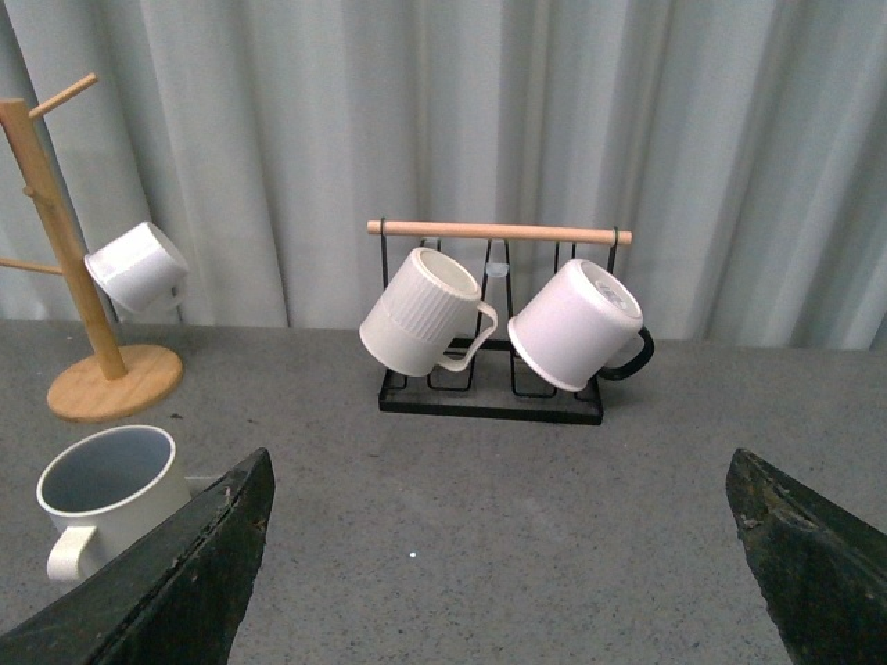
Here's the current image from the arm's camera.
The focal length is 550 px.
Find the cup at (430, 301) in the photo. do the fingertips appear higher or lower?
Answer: lower
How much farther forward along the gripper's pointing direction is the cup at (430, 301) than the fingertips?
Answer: 352 millimetres
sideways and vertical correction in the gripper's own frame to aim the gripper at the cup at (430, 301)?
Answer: 22 millimetres to the left / 140 millimetres down
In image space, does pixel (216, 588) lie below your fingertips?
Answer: yes
